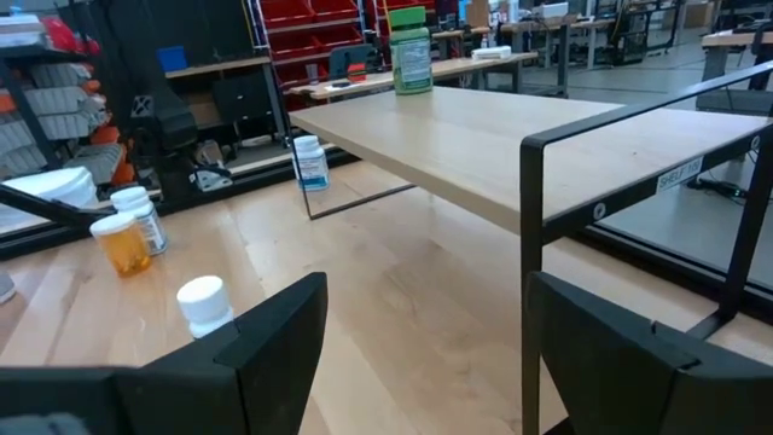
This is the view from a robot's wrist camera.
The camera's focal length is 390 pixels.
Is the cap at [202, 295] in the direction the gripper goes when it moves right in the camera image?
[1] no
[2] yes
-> [1]
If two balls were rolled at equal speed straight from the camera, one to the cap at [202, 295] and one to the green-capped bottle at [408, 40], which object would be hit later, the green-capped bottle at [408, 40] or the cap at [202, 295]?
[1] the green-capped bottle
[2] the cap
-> [1]
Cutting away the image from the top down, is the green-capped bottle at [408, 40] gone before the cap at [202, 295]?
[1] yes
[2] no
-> [1]
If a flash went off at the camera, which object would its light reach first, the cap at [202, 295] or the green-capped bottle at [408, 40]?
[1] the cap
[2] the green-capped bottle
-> [1]
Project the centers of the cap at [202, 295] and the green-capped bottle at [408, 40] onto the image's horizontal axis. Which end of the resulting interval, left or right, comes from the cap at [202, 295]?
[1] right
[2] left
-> [2]
